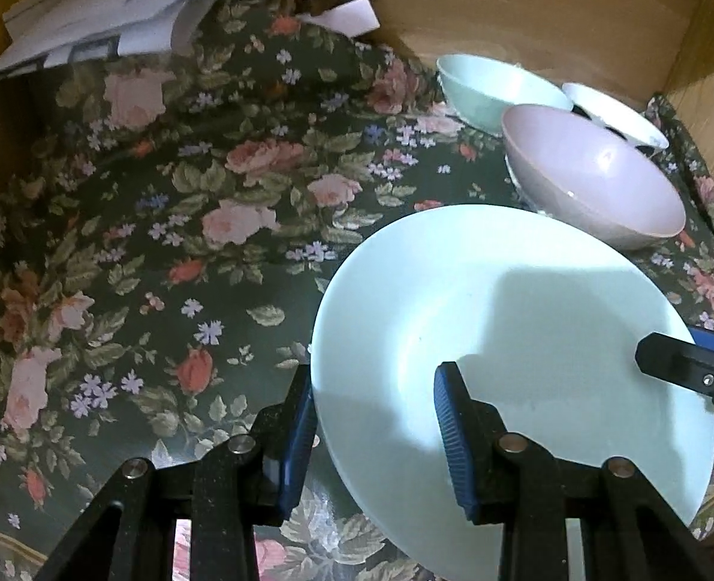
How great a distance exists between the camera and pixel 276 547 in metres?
0.121

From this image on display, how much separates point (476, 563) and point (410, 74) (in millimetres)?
366

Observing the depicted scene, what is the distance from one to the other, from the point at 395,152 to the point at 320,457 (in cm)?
22.4

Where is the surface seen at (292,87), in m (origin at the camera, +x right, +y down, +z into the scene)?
(-0.056, -0.166, 0.267)

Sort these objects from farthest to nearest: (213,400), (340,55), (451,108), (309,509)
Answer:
(451,108) → (340,55) → (213,400) → (309,509)

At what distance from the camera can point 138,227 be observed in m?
0.212

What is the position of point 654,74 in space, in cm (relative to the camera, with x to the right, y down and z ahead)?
(41.1, -30.0, 31.7)

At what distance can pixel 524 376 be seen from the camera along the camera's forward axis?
0.444ft

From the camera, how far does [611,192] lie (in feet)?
0.812

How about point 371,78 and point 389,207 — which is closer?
point 389,207

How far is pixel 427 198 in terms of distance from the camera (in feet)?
0.800

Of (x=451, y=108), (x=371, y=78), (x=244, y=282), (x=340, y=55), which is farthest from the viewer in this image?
(x=451, y=108)

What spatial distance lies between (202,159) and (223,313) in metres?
0.143

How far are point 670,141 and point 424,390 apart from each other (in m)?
0.510

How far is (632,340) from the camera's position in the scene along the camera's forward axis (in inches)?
5.53

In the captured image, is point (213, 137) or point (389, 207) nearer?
point (389, 207)

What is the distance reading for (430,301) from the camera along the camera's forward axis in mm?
147

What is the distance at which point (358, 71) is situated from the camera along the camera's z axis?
275mm

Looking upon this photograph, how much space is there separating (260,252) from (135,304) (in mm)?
80

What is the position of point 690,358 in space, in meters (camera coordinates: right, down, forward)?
(0.134, 0.029, 0.101)

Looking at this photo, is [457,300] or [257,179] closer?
[457,300]

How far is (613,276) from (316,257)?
6.44 inches

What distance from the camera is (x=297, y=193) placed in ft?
0.787
